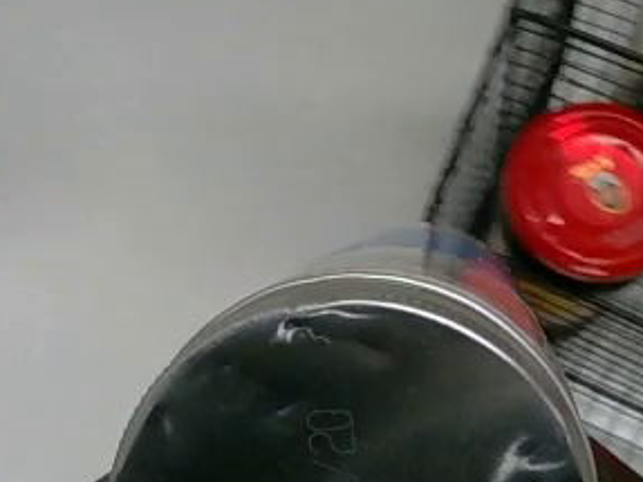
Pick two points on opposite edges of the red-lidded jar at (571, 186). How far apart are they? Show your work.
Actual span ≈ 6.5 cm
Edges: (524, 129), (640, 272)
Span in pixels = √((640 - 524)² + (272 - 129)²) = 184 px
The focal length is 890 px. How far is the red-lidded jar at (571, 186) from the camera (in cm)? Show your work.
Depth = focal length × actual span / span in pixels = 890 × 6.5 / 184 = 31.4 cm
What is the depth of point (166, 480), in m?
0.102
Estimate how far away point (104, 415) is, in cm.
47.1
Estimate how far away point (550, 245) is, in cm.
30.6
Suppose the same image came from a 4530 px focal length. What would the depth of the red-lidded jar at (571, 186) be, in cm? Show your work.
Depth = focal length × actual span / span in pixels = 4530 × 6.5 / 184 = 160.0 cm
